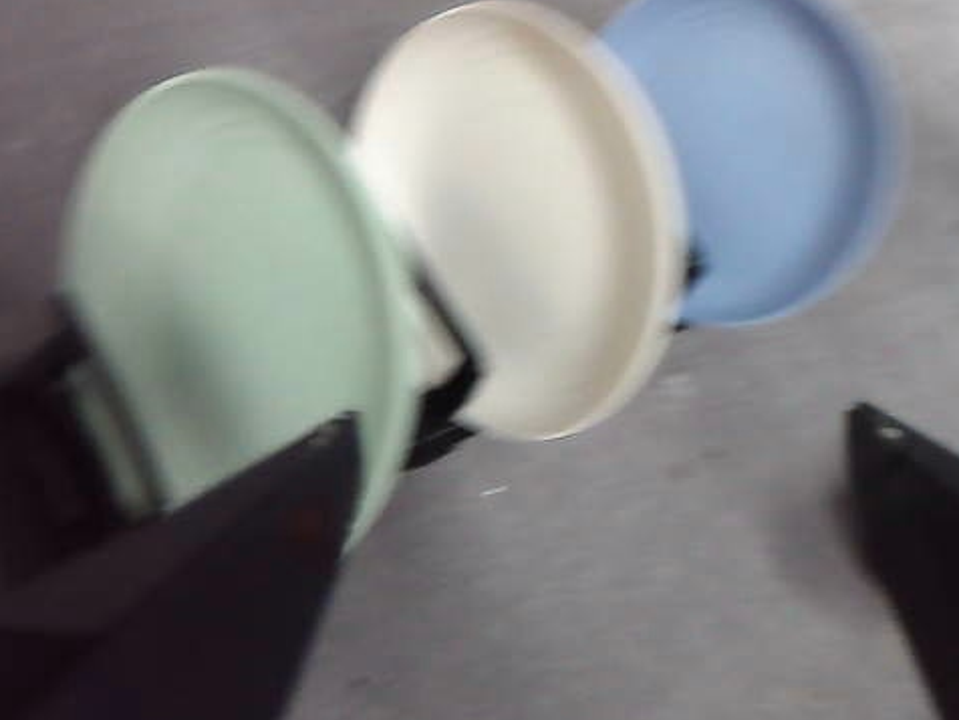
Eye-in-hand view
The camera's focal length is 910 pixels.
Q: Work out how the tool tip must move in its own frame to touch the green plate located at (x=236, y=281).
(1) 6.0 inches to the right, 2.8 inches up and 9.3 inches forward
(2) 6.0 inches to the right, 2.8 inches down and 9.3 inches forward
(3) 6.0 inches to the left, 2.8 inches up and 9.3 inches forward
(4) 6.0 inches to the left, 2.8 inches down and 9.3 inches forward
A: 4
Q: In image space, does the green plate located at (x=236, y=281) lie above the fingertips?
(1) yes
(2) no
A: 1
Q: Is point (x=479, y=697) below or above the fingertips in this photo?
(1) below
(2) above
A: 1
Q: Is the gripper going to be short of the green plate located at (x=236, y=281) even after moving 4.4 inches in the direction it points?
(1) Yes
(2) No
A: 1
